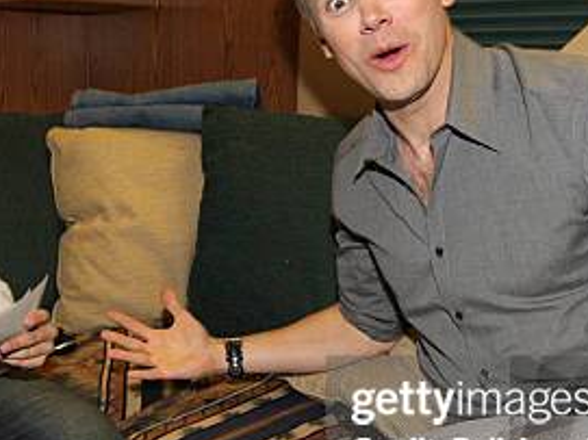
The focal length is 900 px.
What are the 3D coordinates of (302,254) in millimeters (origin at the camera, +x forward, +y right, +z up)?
(1807, 16, -70)

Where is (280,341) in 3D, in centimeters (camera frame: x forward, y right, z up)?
(158, -2, -21)

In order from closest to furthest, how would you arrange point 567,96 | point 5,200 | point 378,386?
point 567,96
point 378,386
point 5,200

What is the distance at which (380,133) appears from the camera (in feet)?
4.71

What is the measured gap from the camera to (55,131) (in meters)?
2.10

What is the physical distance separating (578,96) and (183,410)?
859 mm

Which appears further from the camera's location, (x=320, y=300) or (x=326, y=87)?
(x=326, y=87)

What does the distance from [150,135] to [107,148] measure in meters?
0.10

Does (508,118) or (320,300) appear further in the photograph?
(320,300)

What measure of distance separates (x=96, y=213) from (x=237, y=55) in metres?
0.89

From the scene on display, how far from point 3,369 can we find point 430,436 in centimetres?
80

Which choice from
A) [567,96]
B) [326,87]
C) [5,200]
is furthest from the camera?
[326,87]

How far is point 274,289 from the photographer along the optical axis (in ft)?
5.99

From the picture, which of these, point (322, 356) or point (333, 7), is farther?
point (322, 356)

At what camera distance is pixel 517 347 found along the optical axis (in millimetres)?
1284

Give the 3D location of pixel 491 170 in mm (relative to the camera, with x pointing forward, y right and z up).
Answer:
(1266, 268, 67)

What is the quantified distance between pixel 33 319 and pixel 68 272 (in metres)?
0.55

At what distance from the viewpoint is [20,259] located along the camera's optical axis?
199cm

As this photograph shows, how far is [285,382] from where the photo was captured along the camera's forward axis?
1.75 metres

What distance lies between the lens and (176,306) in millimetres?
1500

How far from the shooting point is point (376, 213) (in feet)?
4.65

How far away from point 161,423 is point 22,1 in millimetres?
1383

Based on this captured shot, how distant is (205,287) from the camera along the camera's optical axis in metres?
1.93
